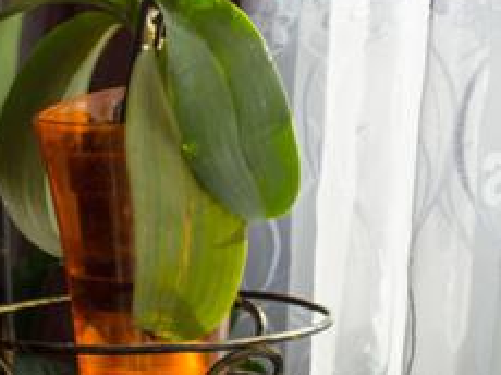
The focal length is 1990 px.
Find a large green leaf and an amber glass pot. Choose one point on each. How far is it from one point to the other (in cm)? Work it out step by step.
Large green leaf: pixel (175, 223), depth: about 120.9 cm
Amber glass pot: pixel (103, 247), depth: about 123.2 cm
Difference across the image: about 4.8 cm
Depth difference = 123.2 - 120.9 = 2.3 cm
Distance = sqrt(difference across the image^2 + depth difference^2) = sqrt(4.8^2 + 2.3^2) = 5.3 cm
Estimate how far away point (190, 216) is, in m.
1.219
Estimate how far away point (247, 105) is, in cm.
123.7
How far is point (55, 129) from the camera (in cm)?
124.7
